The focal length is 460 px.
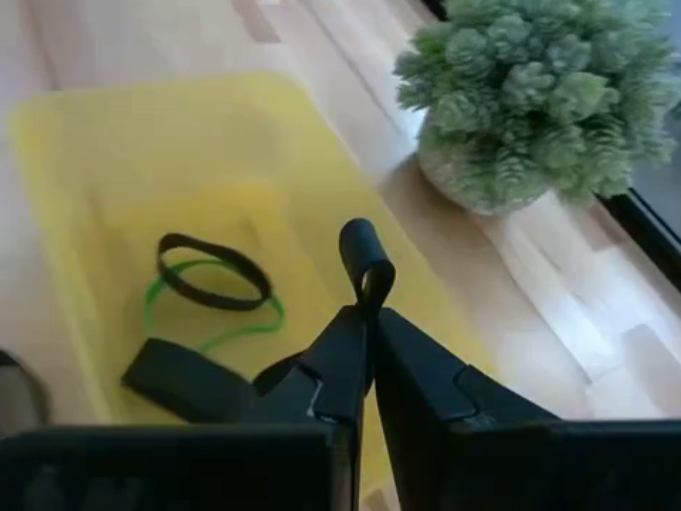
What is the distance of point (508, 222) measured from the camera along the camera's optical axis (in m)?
0.32

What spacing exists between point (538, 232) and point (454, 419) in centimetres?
29.3

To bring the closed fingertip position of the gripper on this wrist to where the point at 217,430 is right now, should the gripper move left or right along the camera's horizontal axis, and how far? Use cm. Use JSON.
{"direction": "left", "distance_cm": 1.8}

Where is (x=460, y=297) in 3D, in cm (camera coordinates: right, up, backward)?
(7.0, -2.4, -27.1)

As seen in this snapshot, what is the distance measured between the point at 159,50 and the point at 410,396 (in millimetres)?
320

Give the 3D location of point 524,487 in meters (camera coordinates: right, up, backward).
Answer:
(0.018, -0.022, -0.044)

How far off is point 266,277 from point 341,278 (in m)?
0.05

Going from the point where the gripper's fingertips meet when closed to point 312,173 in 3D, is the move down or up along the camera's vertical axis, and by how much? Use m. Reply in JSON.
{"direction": "up", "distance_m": 0.059}

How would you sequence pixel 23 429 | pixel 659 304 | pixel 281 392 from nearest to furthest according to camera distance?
pixel 281 392 → pixel 23 429 → pixel 659 304

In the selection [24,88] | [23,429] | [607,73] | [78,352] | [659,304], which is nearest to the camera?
[23,429]

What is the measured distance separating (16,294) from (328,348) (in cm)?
18.3

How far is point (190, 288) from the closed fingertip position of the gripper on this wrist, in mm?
129

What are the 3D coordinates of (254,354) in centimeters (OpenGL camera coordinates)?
(-4.0, -4.6, -21.4)

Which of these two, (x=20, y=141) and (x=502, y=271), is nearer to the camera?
(x=20, y=141)

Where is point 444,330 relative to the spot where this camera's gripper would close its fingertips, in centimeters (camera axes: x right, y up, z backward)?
(3.3, -1.2, -7.8)

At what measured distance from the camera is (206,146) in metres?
0.24

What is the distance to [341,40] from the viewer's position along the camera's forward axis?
389 millimetres

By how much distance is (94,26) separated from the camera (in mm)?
309

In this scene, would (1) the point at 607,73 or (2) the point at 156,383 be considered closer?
(2) the point at 156,383

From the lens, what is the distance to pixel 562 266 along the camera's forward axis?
0.31 meters

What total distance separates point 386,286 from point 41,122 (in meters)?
0.16

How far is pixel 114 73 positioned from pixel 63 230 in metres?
0.14

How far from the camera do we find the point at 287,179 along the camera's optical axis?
269 millimetres

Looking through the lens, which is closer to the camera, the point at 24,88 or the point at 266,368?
the point at 266,368

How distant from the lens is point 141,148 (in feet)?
0.71

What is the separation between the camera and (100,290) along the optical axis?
21.0cm

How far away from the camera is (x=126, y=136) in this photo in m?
0.21
